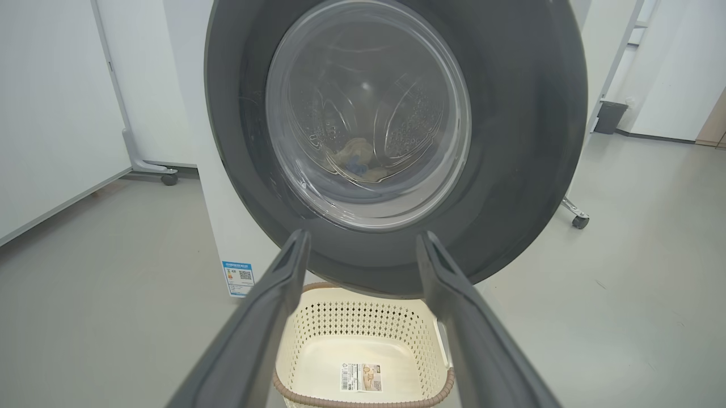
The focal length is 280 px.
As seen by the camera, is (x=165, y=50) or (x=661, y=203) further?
(x=661, y=203)

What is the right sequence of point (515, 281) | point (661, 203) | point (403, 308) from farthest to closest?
point (661, 203)
point (515, 281)
point (403, 308)

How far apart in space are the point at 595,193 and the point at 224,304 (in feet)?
5.79

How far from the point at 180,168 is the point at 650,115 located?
4189mm

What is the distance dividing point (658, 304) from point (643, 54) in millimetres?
3229

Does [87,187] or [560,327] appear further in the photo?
[87,187]

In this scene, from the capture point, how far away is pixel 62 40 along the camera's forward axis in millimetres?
822

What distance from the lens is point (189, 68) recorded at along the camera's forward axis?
425mm

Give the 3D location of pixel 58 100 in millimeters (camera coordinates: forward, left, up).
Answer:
(847, 999, 323)

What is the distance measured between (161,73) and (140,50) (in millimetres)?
104

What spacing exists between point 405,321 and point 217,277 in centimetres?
53.0

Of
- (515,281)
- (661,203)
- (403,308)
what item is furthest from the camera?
(661,203)

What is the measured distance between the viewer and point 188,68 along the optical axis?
424 millimetres

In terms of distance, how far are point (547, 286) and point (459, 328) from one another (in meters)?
0.93

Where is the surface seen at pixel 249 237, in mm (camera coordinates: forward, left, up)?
(571, 233, -82)

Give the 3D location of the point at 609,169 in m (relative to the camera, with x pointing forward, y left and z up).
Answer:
(1.790, -1.656, 0.193)

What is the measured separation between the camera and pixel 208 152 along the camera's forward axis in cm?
49.2

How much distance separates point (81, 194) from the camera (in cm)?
100.0

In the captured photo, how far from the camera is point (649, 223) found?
1169mm

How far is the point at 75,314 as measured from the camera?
0.63m

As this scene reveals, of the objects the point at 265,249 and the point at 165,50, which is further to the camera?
the point at 165,50

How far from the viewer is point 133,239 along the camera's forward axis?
0.90m

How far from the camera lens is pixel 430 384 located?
47.1 cm
